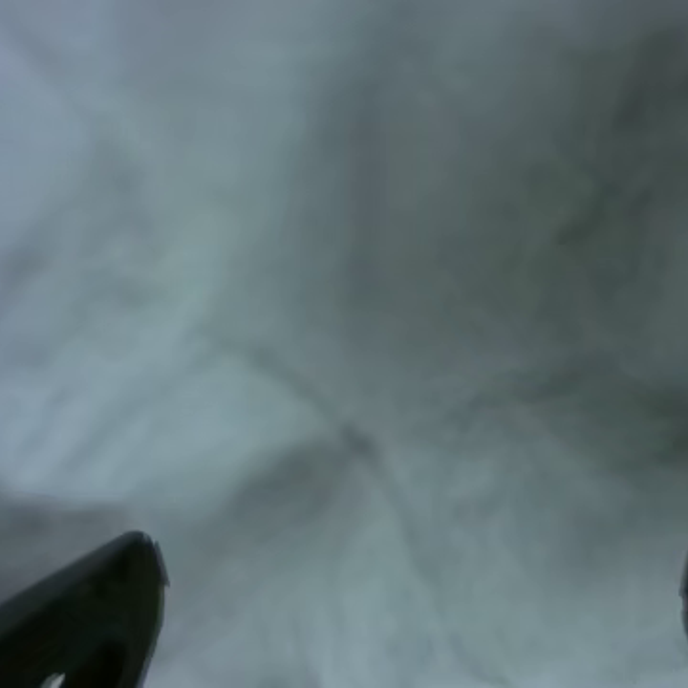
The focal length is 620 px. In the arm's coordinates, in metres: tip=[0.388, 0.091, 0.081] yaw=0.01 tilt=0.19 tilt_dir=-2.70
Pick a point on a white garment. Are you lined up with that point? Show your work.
White garment: at (425, 299)
Spot straight below the gripper: (477, 316)
Offset right in the picture ≈ -0.014 m
Offset up in the picture ≈ 0.004 m
Picture right, in the arm's axes = (cos(yaw), sin(yaw)) = (cos(0.01), sin(0.01)) = (1.000, 0.010)
Picture up, in the arm's axes = (-sin(yaw), cos(yaw)) = (-0.010, 1.000)
Move = offset right × picture right + offset up × picture up = -0.014 × (1.000, 0.010) + 0.004 × (-0.010, 1.000) = (-0.014, 0.004) m
New position = tip + move = (0.388, 0.091) + (-0.014, 0.004) = (0.374, 0.095) m
Distance to move = √((-0.014)² + 0.004²) = 0.015 m
Lined up (within 0.02 m)? 0.015 < 0.02, so yes
